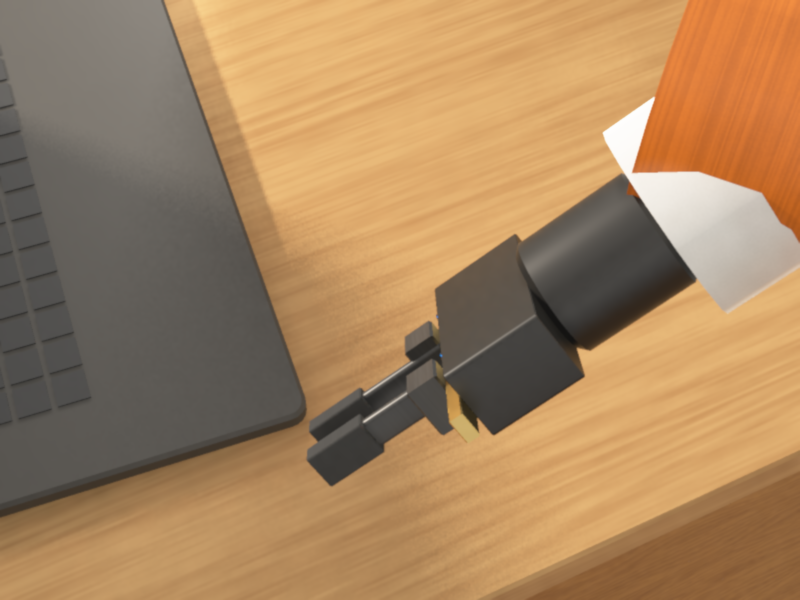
A string stretched from the surface at (412, 350) to the surface at (708, 585) would measure 0.84 metres.
The camera is separated from the surface at (412, 350) by 0.55 metres.
The z-distance from the camera to the surface at (708, 585) is 1.29 metres.
The surface at (2, 593) sits 0.61 metres from the camera.
Between the surface at (774, 278) and the surface at (35, 84), the distance is 0.44 metres.
For the surface at (774, 278) versus the surface at (196, 266), the deeper object is the surface at (196, 266).
In the real scene, the surface at (387, 332) and the surface at (2, 593) are separated by 0.22 metres, point to point.
